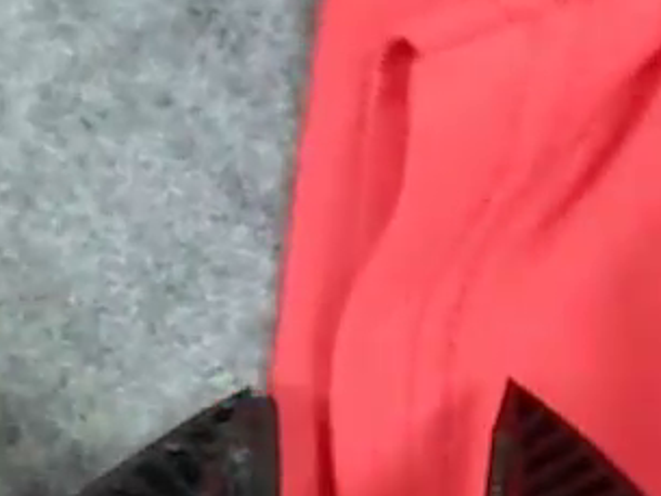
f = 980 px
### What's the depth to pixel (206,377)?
5.2 inches

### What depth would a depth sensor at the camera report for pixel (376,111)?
4.6 inches

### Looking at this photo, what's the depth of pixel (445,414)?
5.0 inches

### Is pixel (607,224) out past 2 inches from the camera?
yep

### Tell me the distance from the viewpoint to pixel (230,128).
4.7 inches

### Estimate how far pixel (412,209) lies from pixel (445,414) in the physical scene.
1.1 inches

